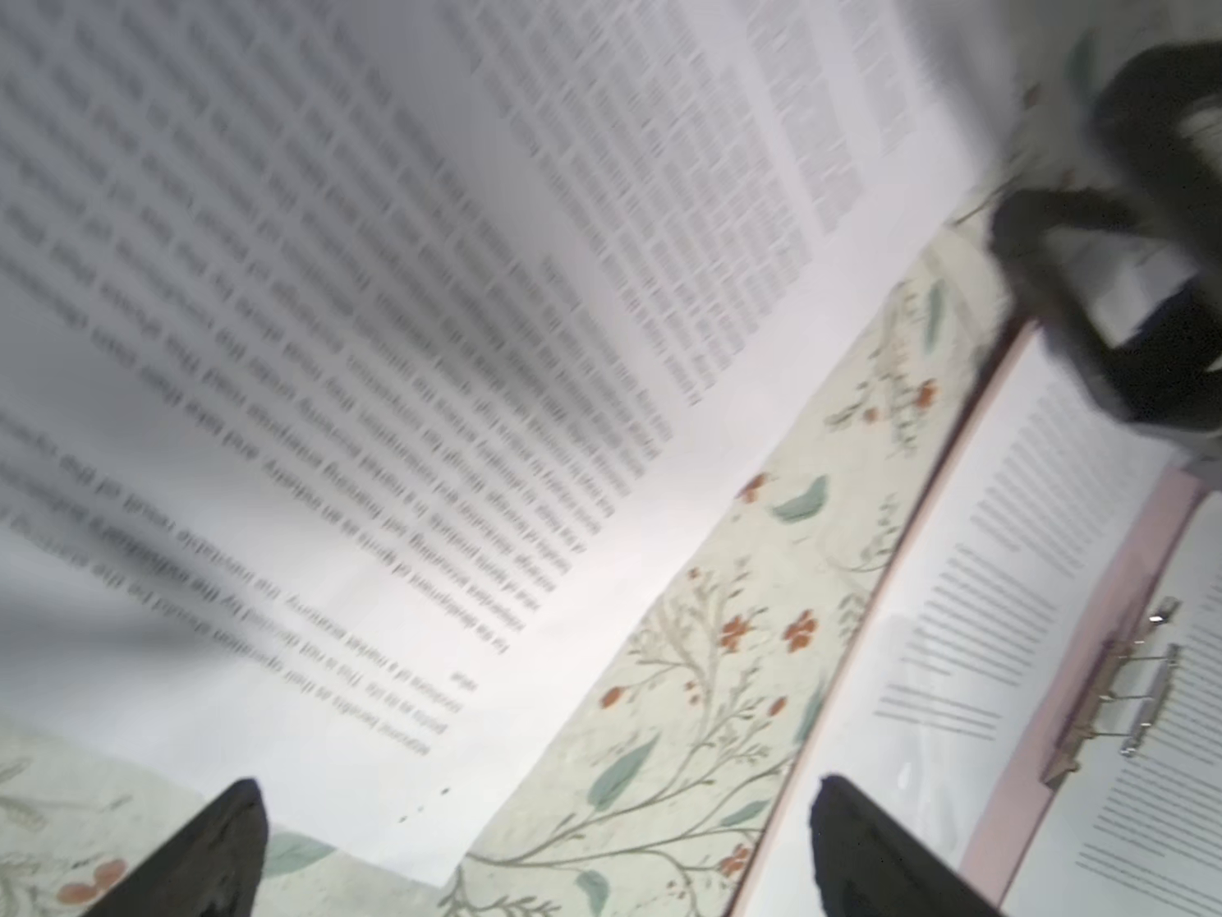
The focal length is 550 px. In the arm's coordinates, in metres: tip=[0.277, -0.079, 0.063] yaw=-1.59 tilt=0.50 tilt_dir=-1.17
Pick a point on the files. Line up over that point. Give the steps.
Files: pixel (293, 359)
Spot straight below the gripper: (437, 658)
Gap right in the image ≈ -0.026 m
Gap up in the image ≈ 0.069 m
Image right, in the arm's axes = (cos(yaw), sin(yaw)) = (cos(-1.59), sin(-1.59)) = (-0.019, -1.000)
Image up, in the arm's axes = (-sin(yaw), cos(yaw)) = (1.000, -0.019)
Move = gap right · image right + gap up · image up = -0.026 · (-0.019, -1.000) + 0.069 · (1.000, -0.019) = (0.069, 0.025) m
New position = tip + move = (0.277, -0.079) + (0.069, 0.025) = (0.346, -0.054) m
Length of the move = √(0.069² + 0.025²) = 0.073 m
Lined up already (within 0.02 m)? 0.073 ≥ 0.02, so no
